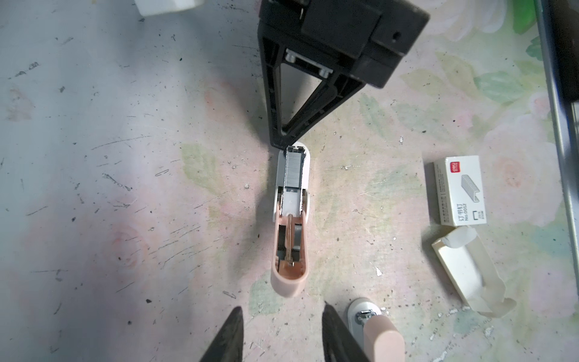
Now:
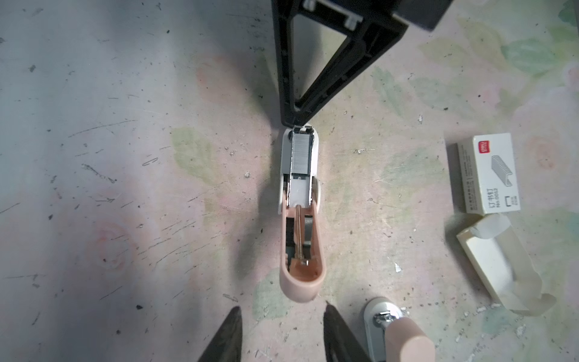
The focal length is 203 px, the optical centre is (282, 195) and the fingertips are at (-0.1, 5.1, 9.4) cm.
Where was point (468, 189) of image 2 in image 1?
[442, 203]
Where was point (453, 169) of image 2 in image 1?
[430, 185]
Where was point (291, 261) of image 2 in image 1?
[280, 263]
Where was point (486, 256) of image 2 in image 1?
[457, 263]
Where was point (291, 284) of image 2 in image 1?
[279, 282]
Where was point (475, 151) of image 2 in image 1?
[447, 170]
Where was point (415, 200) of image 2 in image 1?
[395, 212]
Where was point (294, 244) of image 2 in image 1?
[285, 248]
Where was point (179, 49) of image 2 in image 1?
[190, 75]
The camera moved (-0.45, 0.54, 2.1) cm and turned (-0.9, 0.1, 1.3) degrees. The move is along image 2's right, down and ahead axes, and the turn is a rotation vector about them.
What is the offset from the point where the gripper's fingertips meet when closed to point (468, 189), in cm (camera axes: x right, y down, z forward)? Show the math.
In image 1: (442, 203)
Lens distortion: small
Without the rotation = (442, 203) rotated by (0.9, -0.1, -1.3) degrees = (441, 196)
Shift in x = 441 - 468 = -27 px
Pixels from centre = 441 - 282 = 159 px
Depth = (focal length * move right - pixels from centre * move ahead) / shift = (203 * (-0.45) - 159 * 2.1) / (-27) = (-91.35 - 333.9) / (-27) = -425.25 / (-27) = 15.8 cm
Right of the camera = (x - centre x) * depth / focal length = (468 - 282) * 15.8 / 203 = 14.5 cm
Down from the camera = (y - centre y) * depth / focal length = (189 - 195) * 15.8 / 203 = -0.5 cm
From the fingertips = (right, down, depth) - fingertips = (14.5, -0.5, 15.8) - (-0.1, 5.1, 9.4) = (14.6, -5.6, 6.4) cm
Between the fingers? no
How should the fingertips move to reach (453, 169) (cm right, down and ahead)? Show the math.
In image 1: (430, 185)
Lens distortion: small
Without the rotation = (430, 185) rotated by (0.9, -0.1, -1.3) degrees = (429, 178)
Shift in x = 429 - 453 = -24 px
Pixels from centre = 429 - 282 = 147 px
Depth = (focal length * move right - pixels from centre * move ahead) / shift = (203 * (-0.45) - 147 * 2.1) / (-24) = (-91.35 - 308.7) / (-24) = -400.05 / (-24) = 16.7 cm
Right of the camera = (x - centre x) * depth / focal length = (453 - 282) * 16.7 / 203 = 14.1 cm
Down from the camera = (y - centre y) * depth / focal length = (169 - 195) * 16.7 / 203 = -2.1 cm
From the fingertips = (right, down, depth) - fingertips = (14.1, -2.1, 16.7) - (-0.1, 5.1, 9.4) = (14.2, -7.2, 7.3) cm
Between the fingers? no
